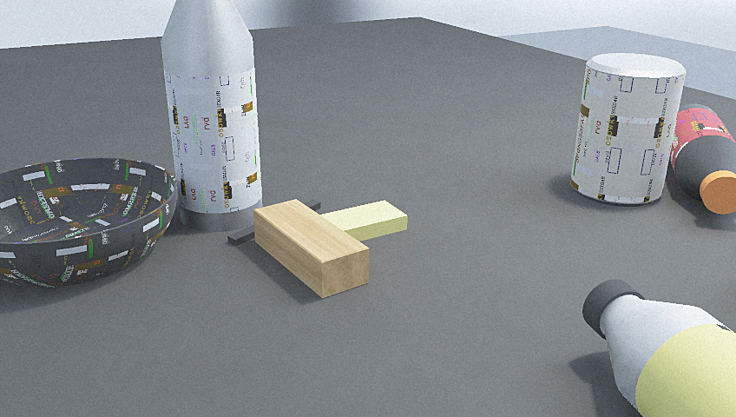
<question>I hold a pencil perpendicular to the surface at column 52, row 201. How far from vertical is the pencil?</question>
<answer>55°.</answer>
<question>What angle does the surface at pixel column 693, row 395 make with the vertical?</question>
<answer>33°.</answer>
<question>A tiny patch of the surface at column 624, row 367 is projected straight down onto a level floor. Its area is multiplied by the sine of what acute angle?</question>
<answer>6°.</answer>
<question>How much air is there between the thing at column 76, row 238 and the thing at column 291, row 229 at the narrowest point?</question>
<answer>5 cm.</answer>
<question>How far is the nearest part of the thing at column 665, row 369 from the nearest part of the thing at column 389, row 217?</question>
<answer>17 cm.</answer>
